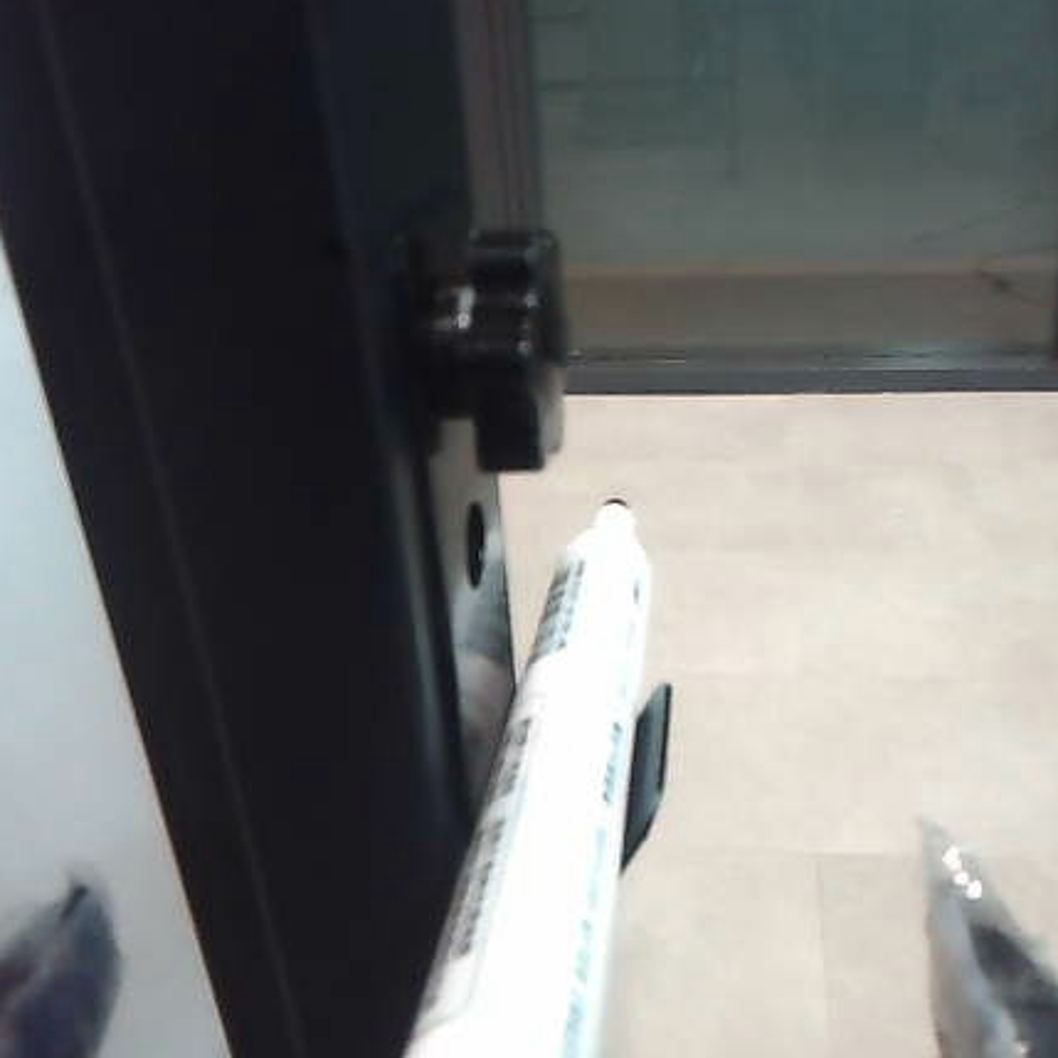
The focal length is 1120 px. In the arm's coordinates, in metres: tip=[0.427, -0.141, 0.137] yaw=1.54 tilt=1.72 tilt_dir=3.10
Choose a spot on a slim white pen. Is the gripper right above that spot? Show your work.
Slim white pen: pixel (546, 824)
Spot straight below the gripper: (518, 928)
Error right in the image ≈ 0.002 m
Error up in the image ≈ 0.013 m
Image right, in the arm's axes = (cos(yaw), sin(yaw)) = (cos(1.54), sin(1.54)) = (0.031, 1.000)
Image up, in the arm's axes = (-sin(yaw), cos(yaw)) = (-1.000, 0.031)
Move = error right · image right + error up · image up = 0.002 · (0.031, 1.000) + 0.013 · (-1.000, 0.031) = (-0.013, 0.002) m
Target = tip + move = (0.427, -0.141) + (-0.013, 0.002) = (0.414, -0.139) m
Distance to move = √((-0.013)² + 0.002²) = 0.013 m
Lined up (within 0.02 m)? 0.013 < 0.02, so yes
